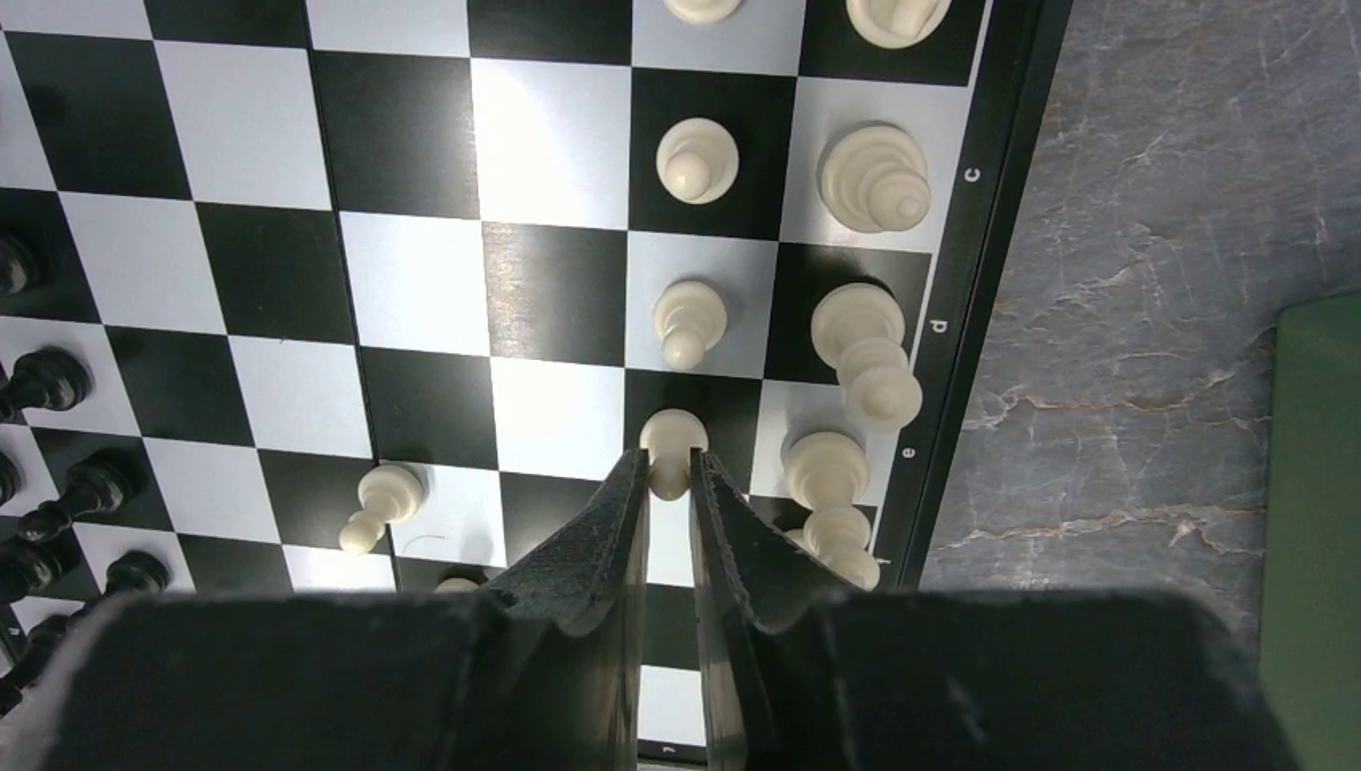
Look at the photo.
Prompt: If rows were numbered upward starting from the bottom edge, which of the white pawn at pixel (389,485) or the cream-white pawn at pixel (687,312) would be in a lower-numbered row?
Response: the white pawn

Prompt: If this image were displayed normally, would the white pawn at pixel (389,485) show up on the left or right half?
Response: left

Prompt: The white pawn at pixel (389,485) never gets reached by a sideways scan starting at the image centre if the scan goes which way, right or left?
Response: right

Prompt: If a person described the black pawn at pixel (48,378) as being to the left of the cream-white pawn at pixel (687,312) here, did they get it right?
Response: yes

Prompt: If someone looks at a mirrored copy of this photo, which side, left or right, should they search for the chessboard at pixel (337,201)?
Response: right

